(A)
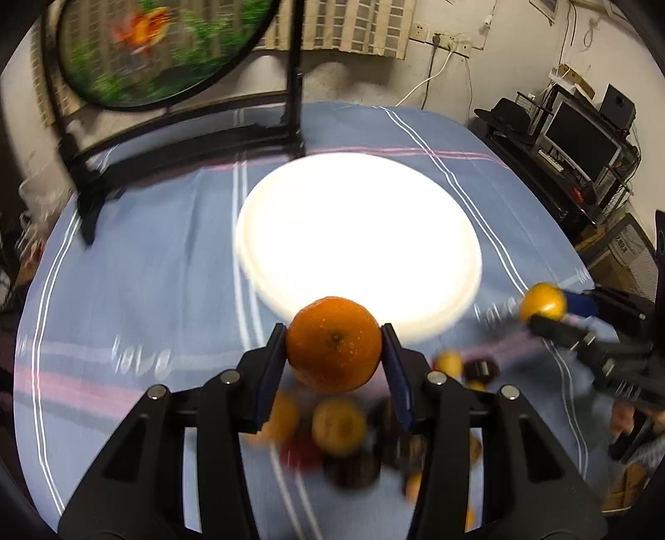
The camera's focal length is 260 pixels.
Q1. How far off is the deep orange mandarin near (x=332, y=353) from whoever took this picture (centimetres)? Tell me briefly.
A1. Estimated at 9.9 cm.

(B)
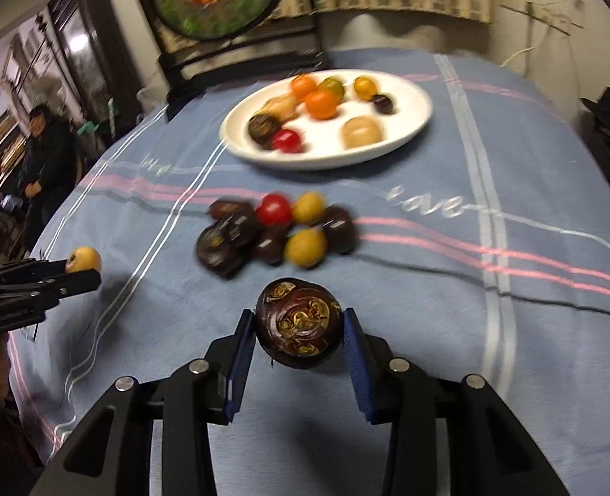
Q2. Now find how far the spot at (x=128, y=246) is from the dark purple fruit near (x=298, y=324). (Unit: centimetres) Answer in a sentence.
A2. My estimate is 25.0 cm.

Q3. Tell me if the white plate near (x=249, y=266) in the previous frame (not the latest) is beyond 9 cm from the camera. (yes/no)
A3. Yes

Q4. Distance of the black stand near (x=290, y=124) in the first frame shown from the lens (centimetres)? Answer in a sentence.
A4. It's roughly 31.5 cm from the lens.

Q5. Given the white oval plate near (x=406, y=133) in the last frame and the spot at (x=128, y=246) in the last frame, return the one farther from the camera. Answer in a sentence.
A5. The spot at (x=128, y=246) in the last frame is more distant.

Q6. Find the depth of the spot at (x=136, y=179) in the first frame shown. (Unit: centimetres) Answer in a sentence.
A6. I'd estimate 28.1 cm.

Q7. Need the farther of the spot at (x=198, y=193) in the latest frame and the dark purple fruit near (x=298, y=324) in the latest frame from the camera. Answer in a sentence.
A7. The spot at (x=198, y=193) in the latest frame is further.

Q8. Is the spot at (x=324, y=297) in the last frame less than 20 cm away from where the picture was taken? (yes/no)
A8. Yes

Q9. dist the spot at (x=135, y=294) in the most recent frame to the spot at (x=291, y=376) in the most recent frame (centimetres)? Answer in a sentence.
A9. It's about 17.0 cm.

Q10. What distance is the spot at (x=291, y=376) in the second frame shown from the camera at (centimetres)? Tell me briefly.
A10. Around 14.8 cm.

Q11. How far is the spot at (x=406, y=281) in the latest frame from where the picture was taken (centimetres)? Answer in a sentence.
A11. I'd say 16.8 cm.

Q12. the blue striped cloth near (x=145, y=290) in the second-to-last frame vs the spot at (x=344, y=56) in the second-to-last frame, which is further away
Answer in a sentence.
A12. The farther one is the spot at (x=344, y=56) in the second-to-last frame.

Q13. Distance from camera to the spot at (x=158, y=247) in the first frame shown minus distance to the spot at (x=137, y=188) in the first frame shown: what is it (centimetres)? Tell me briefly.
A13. -5.6 cm.

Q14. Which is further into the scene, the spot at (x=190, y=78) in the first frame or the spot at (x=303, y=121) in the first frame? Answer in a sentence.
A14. The spot at (x=303, y=121) in the first frame is farther.

